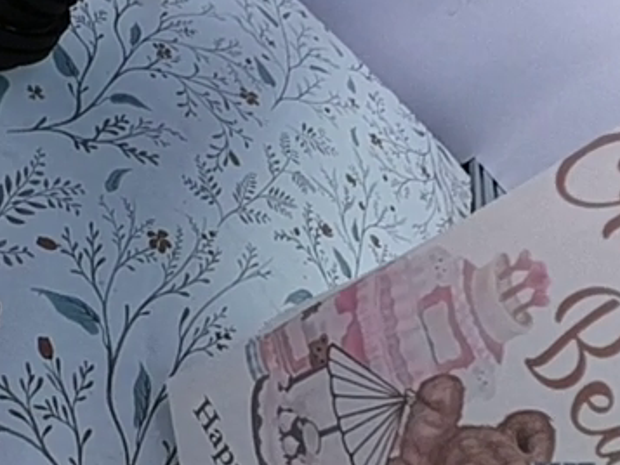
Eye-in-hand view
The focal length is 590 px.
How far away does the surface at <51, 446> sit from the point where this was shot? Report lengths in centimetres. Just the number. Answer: 18.9
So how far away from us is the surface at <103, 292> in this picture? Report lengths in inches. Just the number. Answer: 9.6
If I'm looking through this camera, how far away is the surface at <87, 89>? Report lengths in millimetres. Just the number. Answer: 306
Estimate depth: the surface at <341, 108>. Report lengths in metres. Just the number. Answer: 0.535
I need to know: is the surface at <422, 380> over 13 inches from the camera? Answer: No.
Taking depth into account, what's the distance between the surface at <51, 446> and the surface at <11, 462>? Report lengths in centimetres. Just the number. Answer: 1.7
